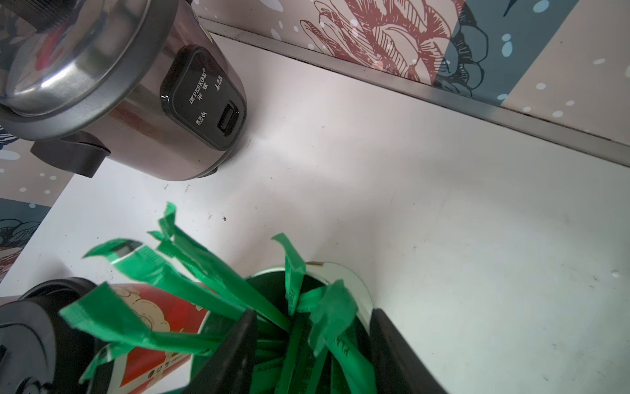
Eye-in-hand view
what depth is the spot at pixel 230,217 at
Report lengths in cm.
31.3 cm

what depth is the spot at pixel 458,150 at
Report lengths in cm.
26.9 cm

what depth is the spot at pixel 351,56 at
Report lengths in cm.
35.3 cm

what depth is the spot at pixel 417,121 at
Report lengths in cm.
28.9 cm

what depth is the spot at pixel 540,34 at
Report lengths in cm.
21.6 cm

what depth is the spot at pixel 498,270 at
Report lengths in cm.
23.1 cm

